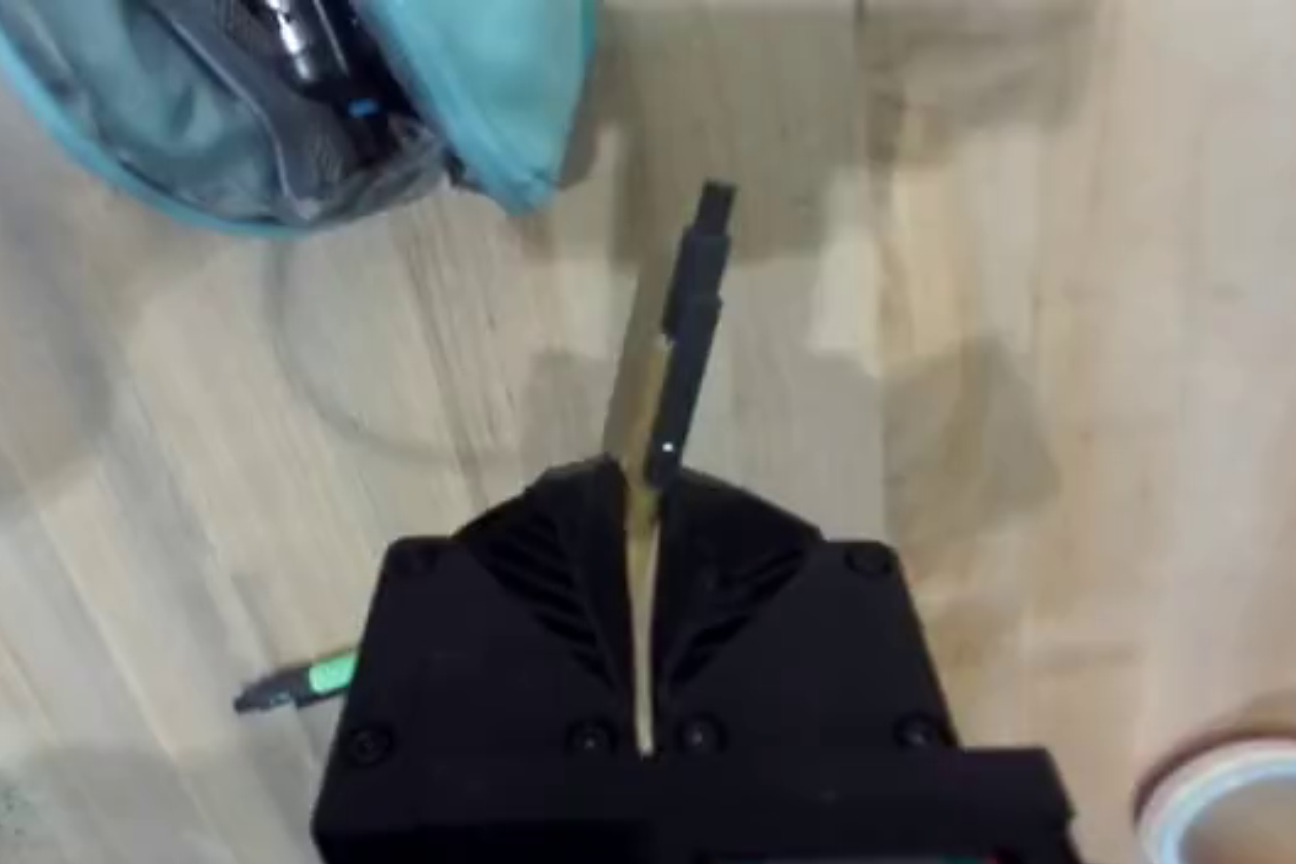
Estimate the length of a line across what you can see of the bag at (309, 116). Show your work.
Actual span ≈ 9.8 cm
Edge pixels: (38, 116), (573, 116)
Span in the image = 573 - 38 = 535 px
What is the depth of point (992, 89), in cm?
24.1
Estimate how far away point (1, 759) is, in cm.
35.2
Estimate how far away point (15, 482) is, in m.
0.30
